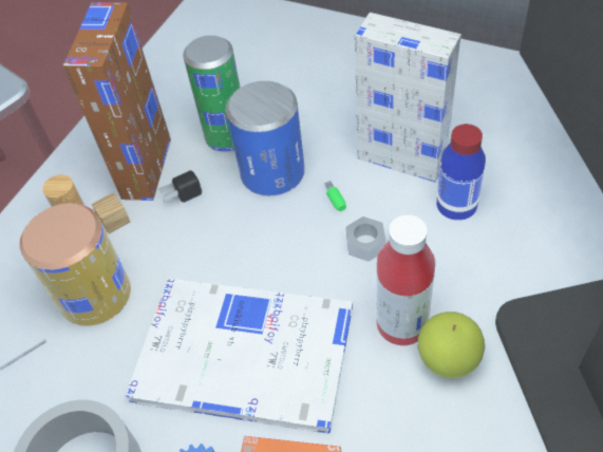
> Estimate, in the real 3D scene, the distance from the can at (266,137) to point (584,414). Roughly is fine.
15 inches
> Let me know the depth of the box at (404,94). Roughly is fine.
28 inches
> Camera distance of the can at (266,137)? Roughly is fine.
29 inches
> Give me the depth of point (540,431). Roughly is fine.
24 inches
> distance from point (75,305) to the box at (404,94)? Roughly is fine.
15 inches
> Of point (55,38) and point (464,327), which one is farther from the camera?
point (55,38)
